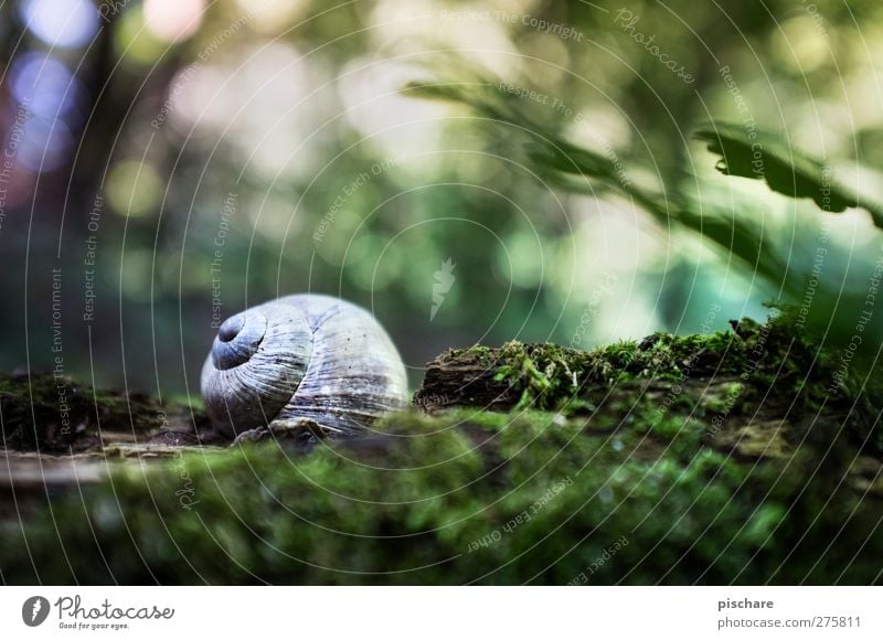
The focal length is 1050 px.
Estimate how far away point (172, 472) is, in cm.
18.2
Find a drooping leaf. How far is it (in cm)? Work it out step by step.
Position in the image: (604, 174)
Edges: (408, 85), (786, 270)
Apparent size = sqrt((786 - 408)^2 + (270 - 85)^2) = 421 px
True size ≈ 7.7 cm
Depth = focal length * true size / apparent size = 1050 * 7.7 / 421 = 19.2 cm
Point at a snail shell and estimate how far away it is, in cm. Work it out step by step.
Position in the image: (302, 368)
Edges: (203, 370), (402, 363)
Apparent size = sqrt((402 - 203)^2 + (370 - 363)^2) = 199 px
True size ≈ 4.0 cm
Depth = focal length * true size / apparent size = 1050 * 4.0 / 199 = 21.1 cm
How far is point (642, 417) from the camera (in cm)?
18.0
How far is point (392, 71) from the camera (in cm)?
25.9
